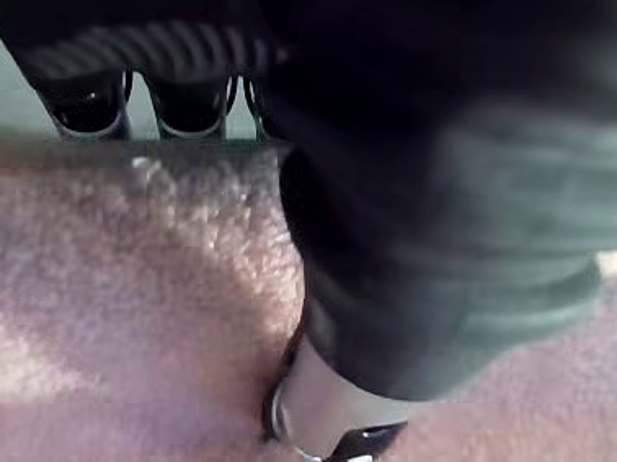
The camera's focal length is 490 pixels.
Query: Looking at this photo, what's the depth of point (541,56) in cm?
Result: 5.2
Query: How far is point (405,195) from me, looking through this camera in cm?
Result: 6.3
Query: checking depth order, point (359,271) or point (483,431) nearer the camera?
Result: point (359,271)
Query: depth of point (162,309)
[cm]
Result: 11.5
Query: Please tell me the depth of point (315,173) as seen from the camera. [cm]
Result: 7.3
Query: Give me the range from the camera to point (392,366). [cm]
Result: 8.0
